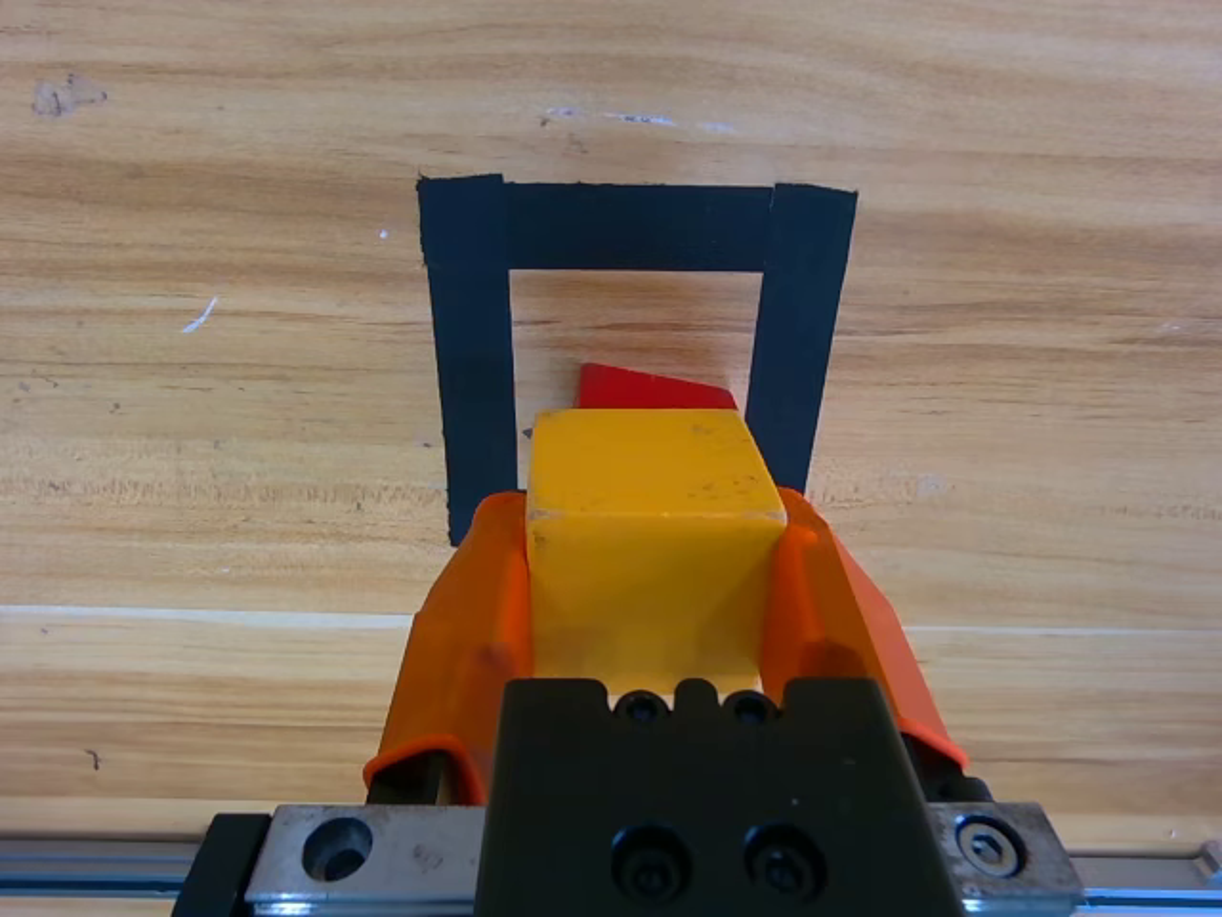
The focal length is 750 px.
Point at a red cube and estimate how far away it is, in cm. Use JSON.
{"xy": [659, 392], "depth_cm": 19.6}
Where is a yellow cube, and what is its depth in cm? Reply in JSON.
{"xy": [653, 545], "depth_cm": 12.3}
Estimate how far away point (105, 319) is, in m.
0.189
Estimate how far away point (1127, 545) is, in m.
0.222
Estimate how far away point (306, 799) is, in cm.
27.9
